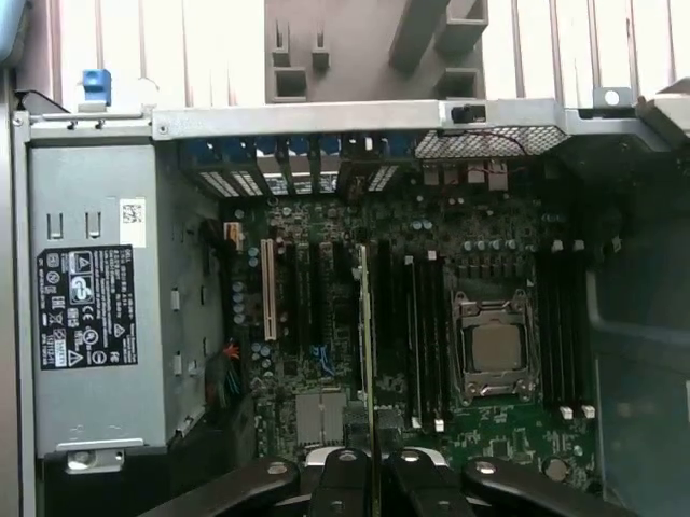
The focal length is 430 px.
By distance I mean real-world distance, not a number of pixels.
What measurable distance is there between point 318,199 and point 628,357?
0.950 feet

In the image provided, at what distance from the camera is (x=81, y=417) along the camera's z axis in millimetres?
223

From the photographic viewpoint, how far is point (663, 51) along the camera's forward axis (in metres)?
0.424

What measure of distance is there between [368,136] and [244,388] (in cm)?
22.0

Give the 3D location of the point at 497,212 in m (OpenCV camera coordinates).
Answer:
(0.142, -0.048, 0.391)

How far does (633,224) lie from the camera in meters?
0.333

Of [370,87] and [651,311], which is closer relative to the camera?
[651,311]

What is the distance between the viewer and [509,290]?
38.8 cm

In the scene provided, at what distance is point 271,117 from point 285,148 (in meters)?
0.036

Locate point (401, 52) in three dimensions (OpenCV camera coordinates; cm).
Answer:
(5.2, -19.1, 38.1)

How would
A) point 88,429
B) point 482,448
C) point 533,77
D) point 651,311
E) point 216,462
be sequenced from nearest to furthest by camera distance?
point 88,429, point 216,462, point 651,311, point 482,448, point 533,77

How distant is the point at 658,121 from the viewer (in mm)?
254

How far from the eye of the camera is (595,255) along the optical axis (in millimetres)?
379

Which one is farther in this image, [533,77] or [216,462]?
[533,77]

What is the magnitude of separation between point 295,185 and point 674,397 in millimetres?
320

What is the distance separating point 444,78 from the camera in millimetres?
372

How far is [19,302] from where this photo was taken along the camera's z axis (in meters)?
0.220

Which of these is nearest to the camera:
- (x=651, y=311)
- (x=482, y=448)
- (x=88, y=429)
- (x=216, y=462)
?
(x=88, y=429)

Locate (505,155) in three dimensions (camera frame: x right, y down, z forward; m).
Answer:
(0.135, -0.091, 0.354)

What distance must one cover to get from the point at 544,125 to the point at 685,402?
0.219 metres

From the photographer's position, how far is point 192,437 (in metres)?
0.246

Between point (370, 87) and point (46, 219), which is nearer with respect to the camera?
point (46, 219)

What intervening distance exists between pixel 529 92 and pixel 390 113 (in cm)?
25.4
